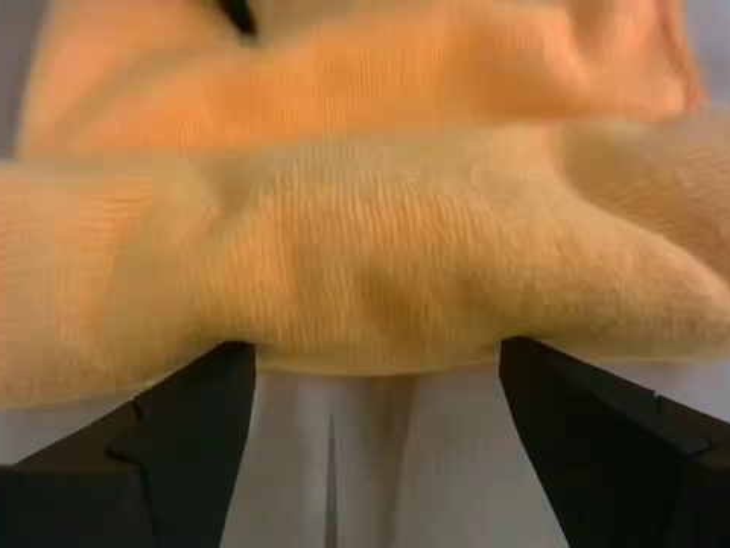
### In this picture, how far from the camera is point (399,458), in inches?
That's 5.0 inches.

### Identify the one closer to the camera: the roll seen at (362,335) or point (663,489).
That would be point (663,489).

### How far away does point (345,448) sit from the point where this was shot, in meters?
Depth: 0.128 meters.

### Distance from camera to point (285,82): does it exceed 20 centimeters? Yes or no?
No

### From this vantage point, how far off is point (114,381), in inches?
Around 4.1 inches.

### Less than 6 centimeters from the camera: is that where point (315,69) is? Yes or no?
No

